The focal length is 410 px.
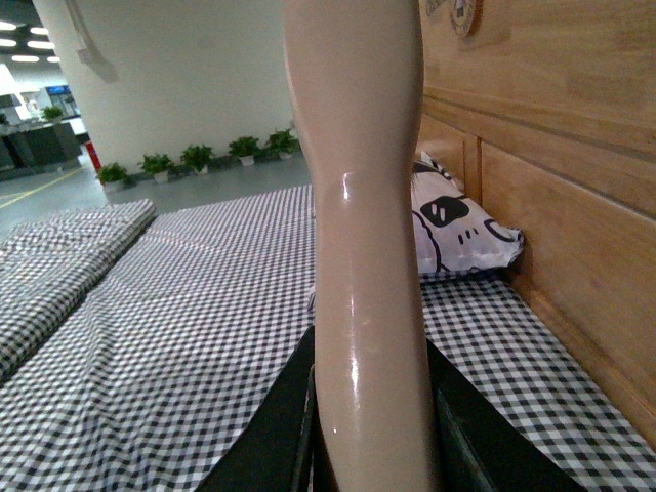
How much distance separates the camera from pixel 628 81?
1.348 feet

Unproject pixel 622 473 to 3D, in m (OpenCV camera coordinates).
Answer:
(0.316, 0.238, 0.434)

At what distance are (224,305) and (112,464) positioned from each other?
1.290ft

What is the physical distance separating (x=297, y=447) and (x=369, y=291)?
0.032 metres

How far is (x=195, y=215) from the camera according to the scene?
1534 millimetres

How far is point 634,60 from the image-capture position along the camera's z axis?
400 millimetres

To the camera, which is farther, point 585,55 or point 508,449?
point 585,55

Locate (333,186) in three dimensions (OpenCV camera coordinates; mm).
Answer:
(1, -16, 98)

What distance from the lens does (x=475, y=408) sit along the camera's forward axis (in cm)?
7.2

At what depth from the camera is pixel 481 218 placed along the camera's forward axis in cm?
74.7

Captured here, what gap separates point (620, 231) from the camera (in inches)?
18.03

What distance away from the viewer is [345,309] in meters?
0.083

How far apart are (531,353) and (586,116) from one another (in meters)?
0.337

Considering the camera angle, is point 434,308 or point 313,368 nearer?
point 313,368

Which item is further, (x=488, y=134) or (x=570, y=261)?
(x=488, y=134)

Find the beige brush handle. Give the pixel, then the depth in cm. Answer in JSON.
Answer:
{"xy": [358, 205], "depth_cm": 9.3}

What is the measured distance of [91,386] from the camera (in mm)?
722

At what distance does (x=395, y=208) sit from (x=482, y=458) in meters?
0.052
